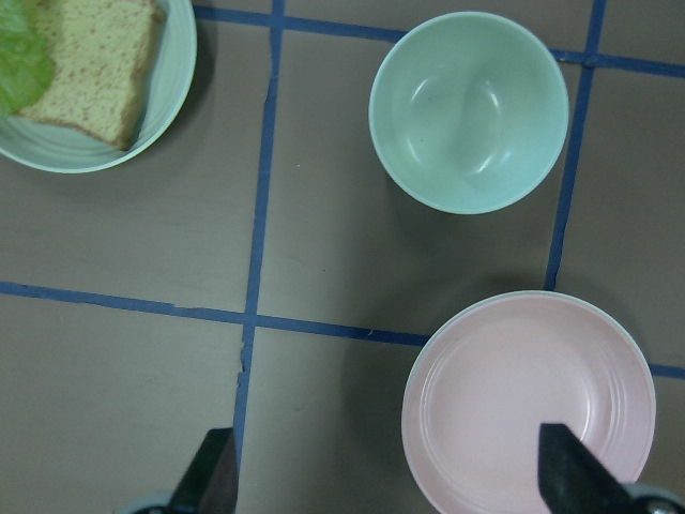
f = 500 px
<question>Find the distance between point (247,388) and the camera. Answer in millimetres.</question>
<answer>427 millimetres</answer>
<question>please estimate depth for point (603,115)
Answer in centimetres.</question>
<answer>39.6 centimetres</answer>
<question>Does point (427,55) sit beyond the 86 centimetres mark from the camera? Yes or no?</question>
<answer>no</answer>
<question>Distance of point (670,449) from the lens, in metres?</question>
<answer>0.429 metres</answer>
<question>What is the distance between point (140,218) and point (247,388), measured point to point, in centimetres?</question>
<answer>16.8 centimetres</answer>
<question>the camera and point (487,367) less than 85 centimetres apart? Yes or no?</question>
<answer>yes</answer>
